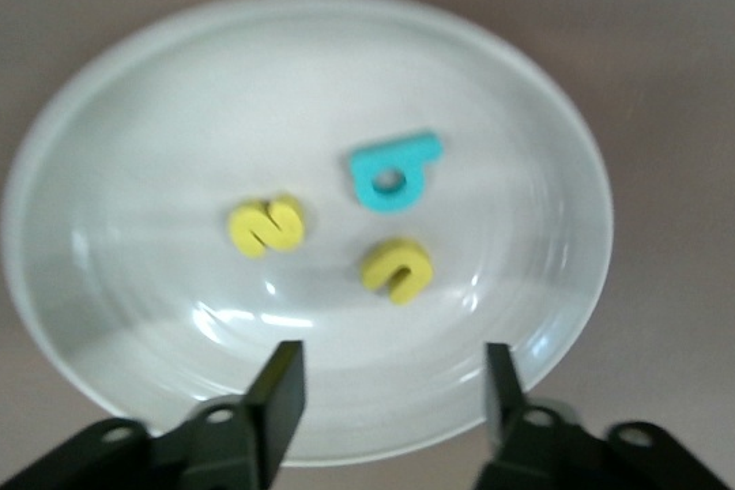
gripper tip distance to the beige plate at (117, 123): 11.2 centimetres
